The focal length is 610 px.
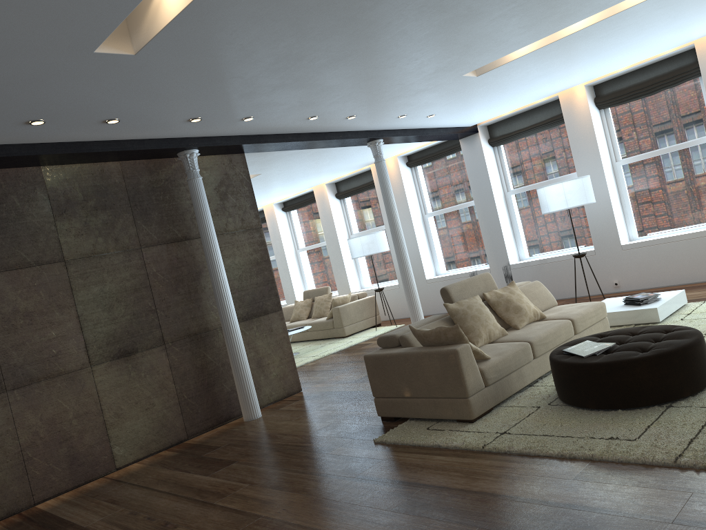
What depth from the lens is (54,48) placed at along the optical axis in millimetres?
3530

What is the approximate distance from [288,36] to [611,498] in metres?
3.42

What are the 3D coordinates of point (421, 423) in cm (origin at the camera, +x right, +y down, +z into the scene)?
(54, 125, 483)

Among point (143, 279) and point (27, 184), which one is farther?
point (143, 279)

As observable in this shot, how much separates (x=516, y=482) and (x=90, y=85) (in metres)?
3.75

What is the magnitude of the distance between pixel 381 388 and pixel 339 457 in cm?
77

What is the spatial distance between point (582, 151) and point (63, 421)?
24.5 feet

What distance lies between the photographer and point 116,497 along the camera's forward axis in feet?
16.0

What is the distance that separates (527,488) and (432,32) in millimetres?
3415

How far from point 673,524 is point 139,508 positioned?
139 inches

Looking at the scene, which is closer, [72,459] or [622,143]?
[72,459]

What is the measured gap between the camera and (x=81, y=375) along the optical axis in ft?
18.4

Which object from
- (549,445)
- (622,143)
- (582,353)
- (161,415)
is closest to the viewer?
(549,445)

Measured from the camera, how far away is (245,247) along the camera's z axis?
23.1 ft

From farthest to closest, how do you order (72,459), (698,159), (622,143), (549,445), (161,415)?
(622,143) > (698,159) > (161,415) > (72,459) > (549,445)

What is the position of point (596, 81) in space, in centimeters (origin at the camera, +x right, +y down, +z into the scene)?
(343, -257, 860)

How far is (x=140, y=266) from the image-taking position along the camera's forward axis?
242 inches

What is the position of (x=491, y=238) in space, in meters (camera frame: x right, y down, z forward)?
(2.31, -0.44, 10.16)

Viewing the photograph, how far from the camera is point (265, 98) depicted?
5.53 meters

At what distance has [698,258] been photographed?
26.4 ft

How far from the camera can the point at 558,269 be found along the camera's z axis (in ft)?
30.9

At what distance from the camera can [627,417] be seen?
3.91 metres

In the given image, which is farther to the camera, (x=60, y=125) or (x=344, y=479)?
(x=60, y=125)
